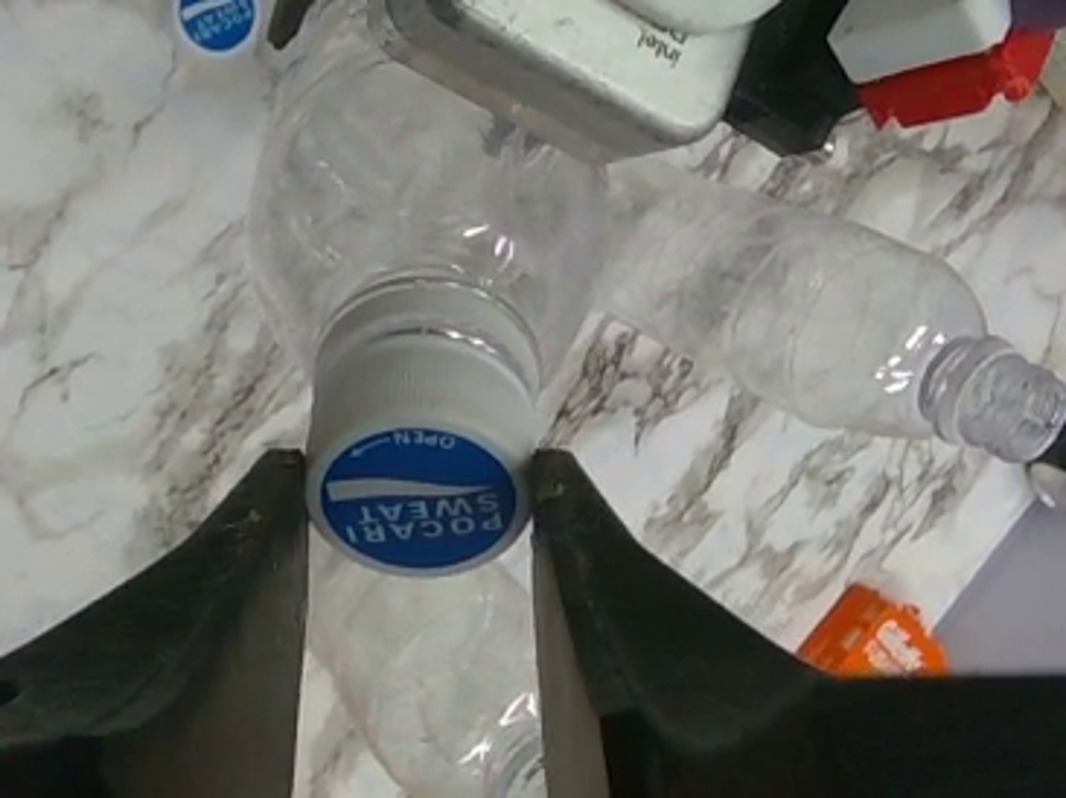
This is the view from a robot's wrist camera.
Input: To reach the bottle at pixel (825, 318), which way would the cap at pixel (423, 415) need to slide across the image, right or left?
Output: Right.
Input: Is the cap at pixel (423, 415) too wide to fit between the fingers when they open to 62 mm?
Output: No.
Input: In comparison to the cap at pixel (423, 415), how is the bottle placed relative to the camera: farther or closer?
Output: Farther.
